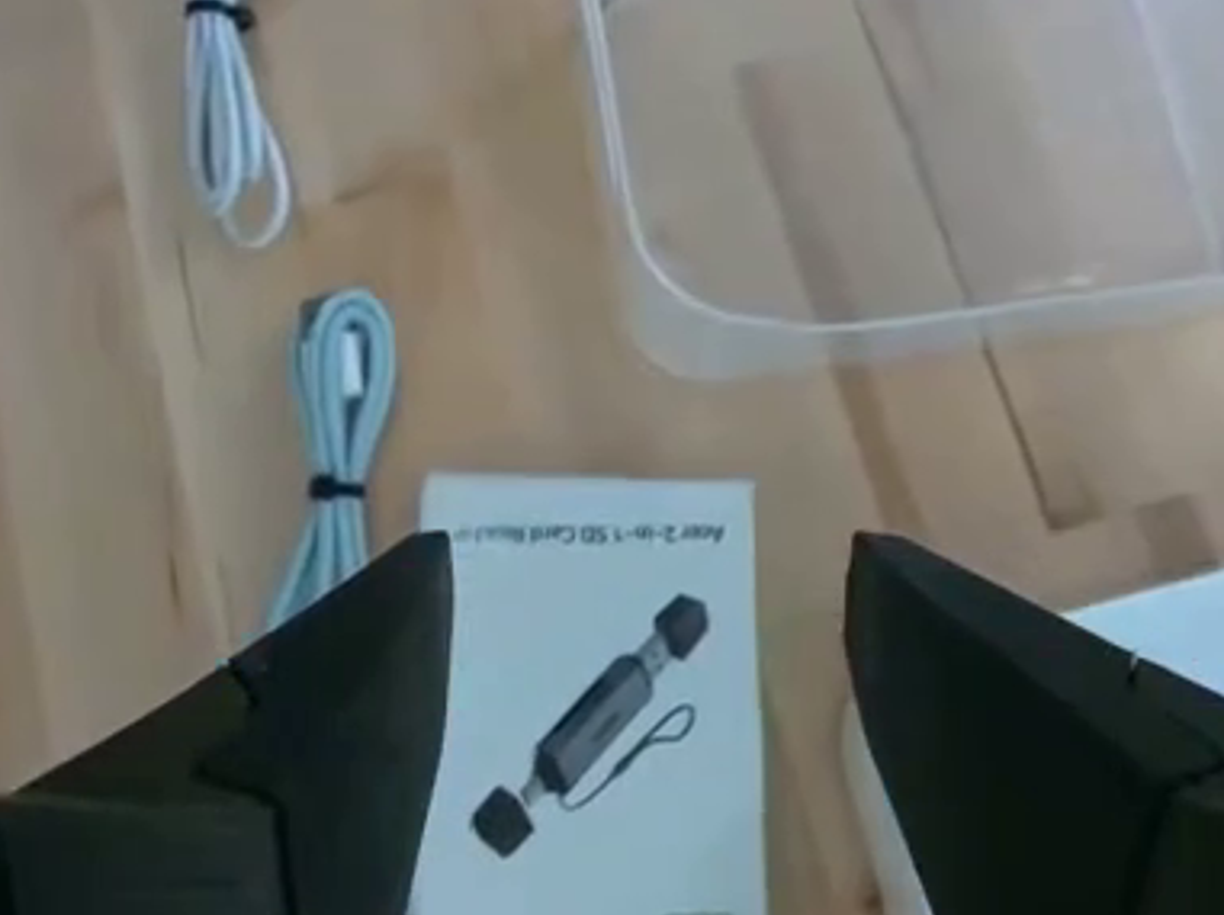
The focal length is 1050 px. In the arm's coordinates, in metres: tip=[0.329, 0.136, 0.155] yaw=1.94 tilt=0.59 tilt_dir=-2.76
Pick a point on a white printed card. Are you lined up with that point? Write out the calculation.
White printed card: at (592, 752)
Where the gripper would land: (618, 632)
Offset right in the image: about -0.006 m
Offset up in the image: about -0.028 m
Image right, in the arm's axes = (cos(yaw), sin(yaw)) = (cos(1.94), sin(1.94)) = (-0.361, 0.933)
Image up, in the arm's axes = (-sin(yaw), cos(yaw)) = (-0.933, -0.361)
Move = offset right * image right + offset up * image up = -0.006 * (-0.361, 0.933) + (-0.028) * (-0.933, -0.361) = (0.028, 0.005) m
Target = tip + move = (0.329, 0.136) + (0.028, 0.005) = (0.357, 0.141) m
Distance to move = sqrt(0.028^2 + 0.005^2) = 0.028 m
Lined up (within 0.02 m)? 0.028 >= 0.02, so no
